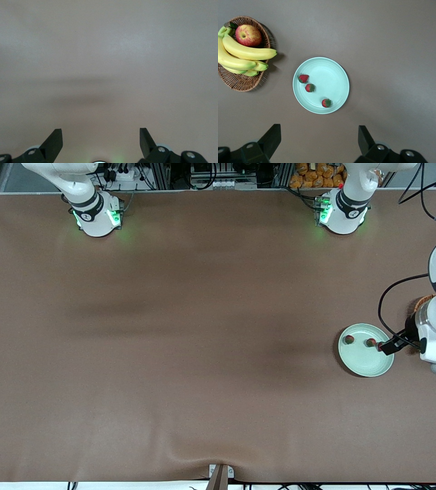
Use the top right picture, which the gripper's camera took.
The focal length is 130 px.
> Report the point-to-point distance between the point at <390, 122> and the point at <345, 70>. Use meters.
0.241
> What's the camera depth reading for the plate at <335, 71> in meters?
0.455
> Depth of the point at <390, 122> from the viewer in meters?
0.454
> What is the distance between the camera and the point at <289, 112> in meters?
0.524
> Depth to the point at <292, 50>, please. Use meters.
0.479
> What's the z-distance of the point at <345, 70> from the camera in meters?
0.454
